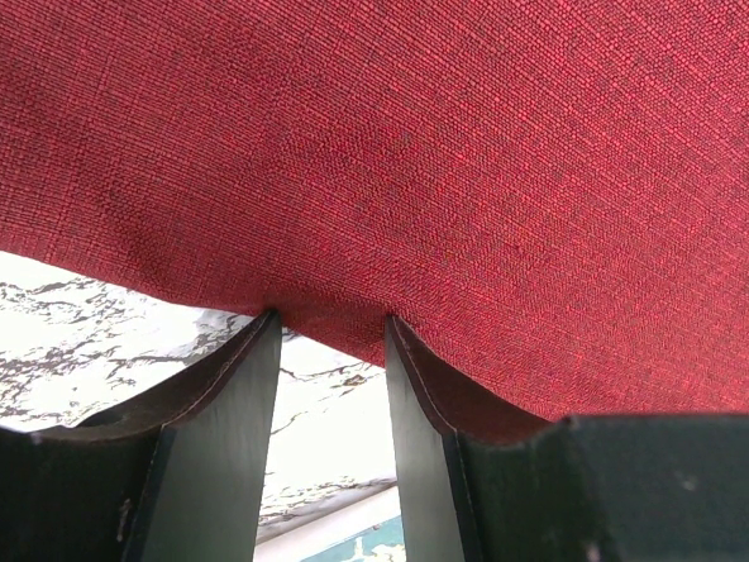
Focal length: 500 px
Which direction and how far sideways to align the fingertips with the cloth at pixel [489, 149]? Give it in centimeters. right by 4.6 centimetres
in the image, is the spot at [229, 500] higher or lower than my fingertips lower
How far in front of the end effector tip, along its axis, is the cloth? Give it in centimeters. approx. 3.1 centimetres
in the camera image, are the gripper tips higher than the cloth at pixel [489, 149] no
